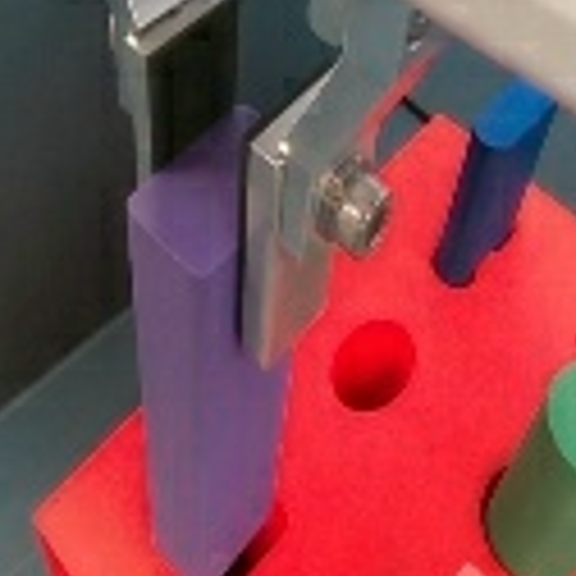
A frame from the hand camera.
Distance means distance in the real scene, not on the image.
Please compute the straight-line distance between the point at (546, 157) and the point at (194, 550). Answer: 26.4 centimeters
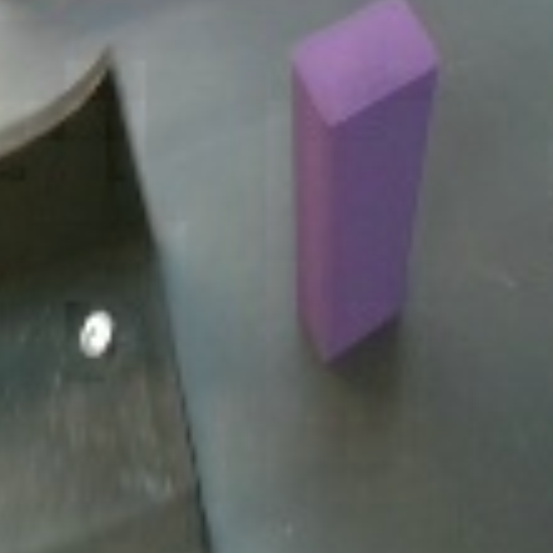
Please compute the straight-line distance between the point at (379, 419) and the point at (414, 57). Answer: 10.5 centimeters
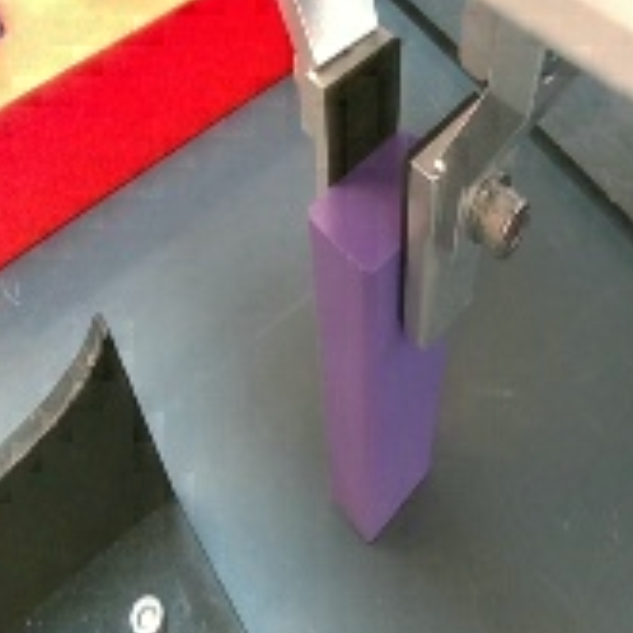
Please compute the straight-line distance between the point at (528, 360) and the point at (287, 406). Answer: 9.7 centimeters
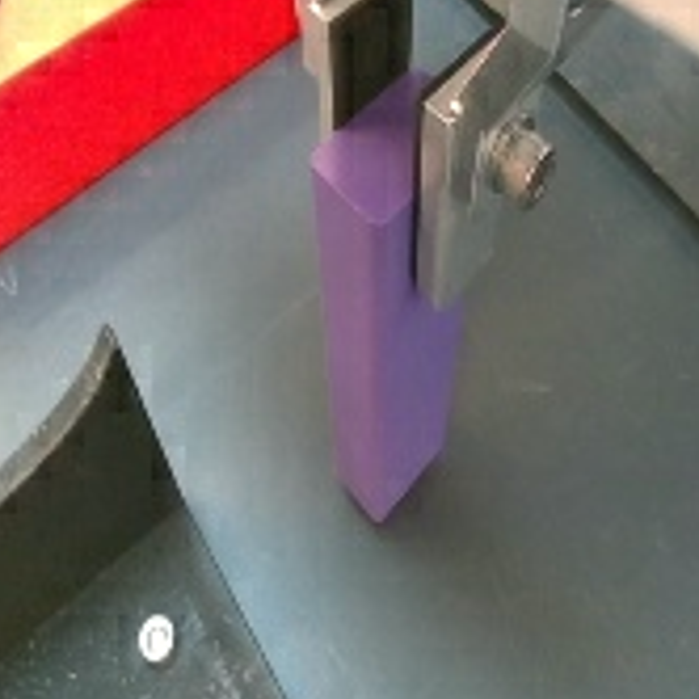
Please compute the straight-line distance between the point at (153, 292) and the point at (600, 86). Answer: 19.8 centimeters
